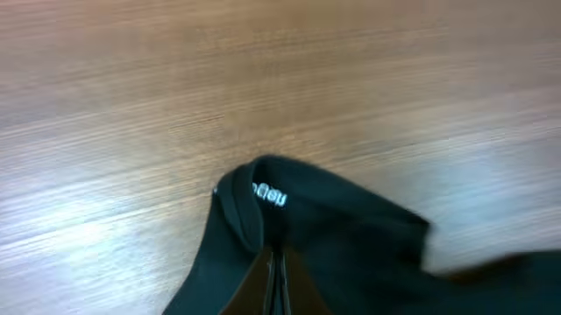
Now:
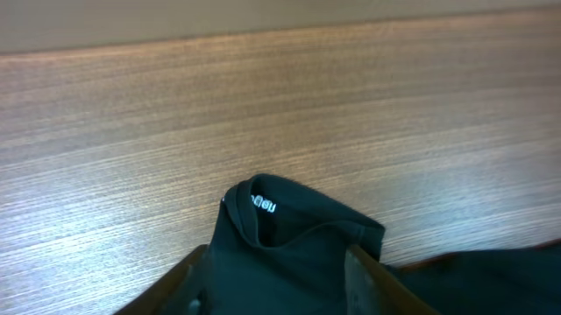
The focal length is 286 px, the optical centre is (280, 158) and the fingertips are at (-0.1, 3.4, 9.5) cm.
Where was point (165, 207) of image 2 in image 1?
[136, 202]
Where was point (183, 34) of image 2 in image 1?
out of view
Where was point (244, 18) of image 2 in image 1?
out of view
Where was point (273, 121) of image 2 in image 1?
[279, 84]
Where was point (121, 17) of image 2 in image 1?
out of view
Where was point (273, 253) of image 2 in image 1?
[285, 262]
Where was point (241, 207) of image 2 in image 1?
[240, 199]
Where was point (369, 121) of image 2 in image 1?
[402, 84]
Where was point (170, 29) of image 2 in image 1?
out of view
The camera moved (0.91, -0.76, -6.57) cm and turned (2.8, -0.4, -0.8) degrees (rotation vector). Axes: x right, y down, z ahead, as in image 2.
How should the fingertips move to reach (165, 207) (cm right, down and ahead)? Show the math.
In image 1: (136, 202)
Lens distortion: small
Corrected for the turn = (136, 202) rotated by (-2.8, 0.4, 0.8) degrees = (137, 214)
Disparity in x = 137 - 165 = -28 px
Pixels from centre = 137 - 280 = -143 px
Depth = (focal length × move right - pixels from centre × move ahead) / disparity = (286 × 0.91 - (-143) × (-6.57)) / (-28) = (260.26 - 939.51) / (-28) = -679.25 / (-28) = 24.3 cm
Right of the camera = (x - centre x) × depth / focal length = (165 - 280) × 24.3 / 286 = -9.8 cm
Down from the camera = (y - centre y) × depth / focal length = (207 - 158) × 24.3 / 286 = 4.2 cm
From the fingertips = (right, down, depth) - fingertips = (-9.8, 4.2, 24.3) - (-0.1, 3.4, 9.5) = (-9.7, 0.8, 14.8) cm
If I closed now, would that point be between the fingertips? no
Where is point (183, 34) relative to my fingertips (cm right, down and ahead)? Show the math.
In image 1: out of view, so can't triangulate
Depth ≈ 28.2 cm
Right of the camera ≈ -9.7 cm
Down from the camera ≈ -12.4 cm
From the fingertips = (right, down, depth) - fingertips = (-9.7, -12.4, 28.2) - (-0.1, 3.4, 9.5) = (-9.6, -15.8, 18.7) cm
If I closed now, would that point be between the fingertips? no
